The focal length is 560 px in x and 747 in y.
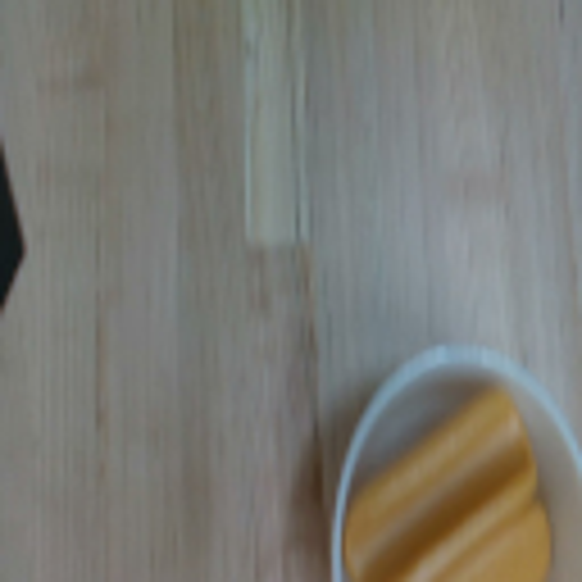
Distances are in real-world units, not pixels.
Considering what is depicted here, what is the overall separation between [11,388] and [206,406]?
0.093 m

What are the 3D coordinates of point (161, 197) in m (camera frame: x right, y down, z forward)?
(-0.065, -0.034, 0.282)

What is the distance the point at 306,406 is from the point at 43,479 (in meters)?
0.126

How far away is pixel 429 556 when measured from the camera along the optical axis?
9.03 inches

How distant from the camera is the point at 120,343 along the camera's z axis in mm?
273

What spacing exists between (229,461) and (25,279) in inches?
4.71

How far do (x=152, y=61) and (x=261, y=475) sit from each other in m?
0.165

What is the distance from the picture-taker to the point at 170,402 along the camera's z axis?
27.0 cm

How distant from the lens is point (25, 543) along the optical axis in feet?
0.858

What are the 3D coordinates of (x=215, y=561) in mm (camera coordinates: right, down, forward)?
(-35, 95, 262)

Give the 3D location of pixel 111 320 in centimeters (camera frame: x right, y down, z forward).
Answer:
(-8.8, 1.1, 27.4)

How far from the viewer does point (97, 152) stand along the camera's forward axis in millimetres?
284

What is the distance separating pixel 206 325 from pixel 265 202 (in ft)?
0.180

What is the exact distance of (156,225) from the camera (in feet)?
0.919

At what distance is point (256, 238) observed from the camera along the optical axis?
280mm

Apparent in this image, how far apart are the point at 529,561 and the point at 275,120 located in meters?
0.191

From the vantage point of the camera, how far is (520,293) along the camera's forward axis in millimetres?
280

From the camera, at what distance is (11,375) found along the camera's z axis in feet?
0.886
